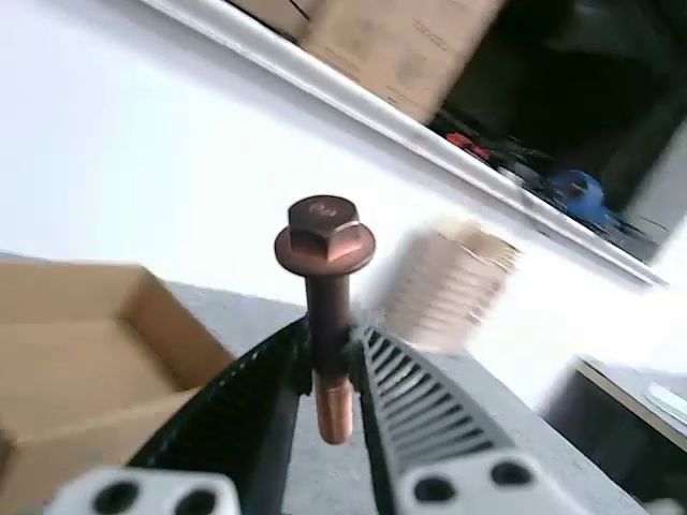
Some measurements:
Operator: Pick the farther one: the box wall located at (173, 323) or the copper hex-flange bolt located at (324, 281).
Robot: The box wall is the more distant one.
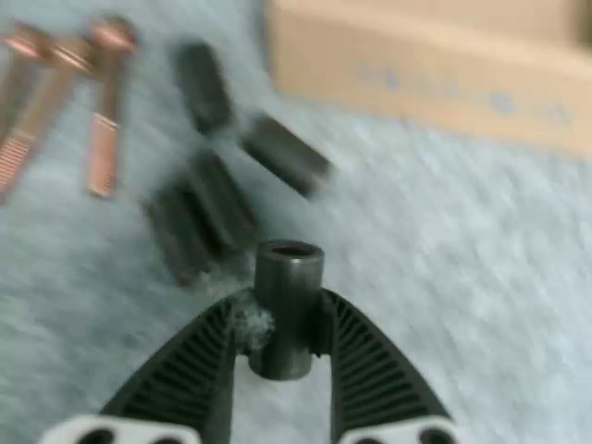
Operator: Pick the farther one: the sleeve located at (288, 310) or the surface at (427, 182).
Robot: The surface at (427, 182) is the more distant one.
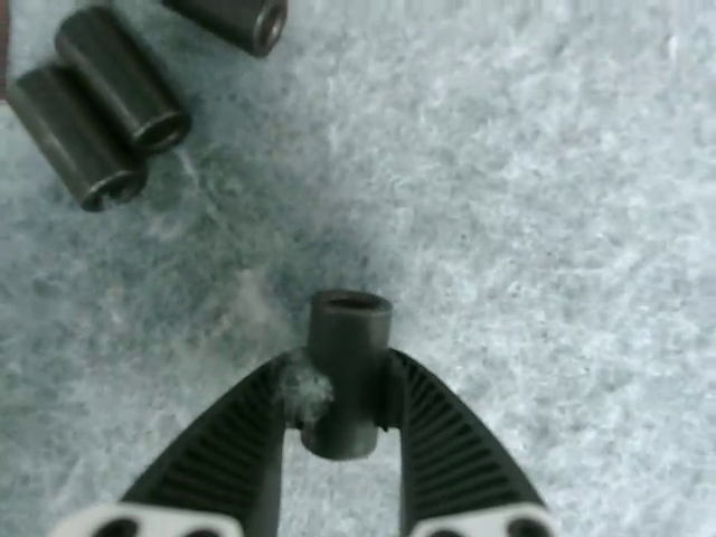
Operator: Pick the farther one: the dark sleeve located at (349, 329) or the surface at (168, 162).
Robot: The surface at (168, 162) is the more distant one.
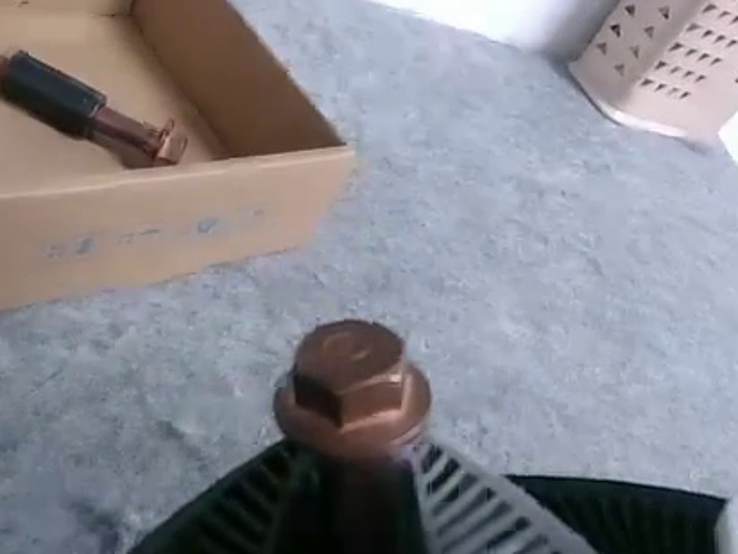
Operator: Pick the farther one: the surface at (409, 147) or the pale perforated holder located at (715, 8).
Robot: The pale perforated holder located at (715, 8) is the more distant one.
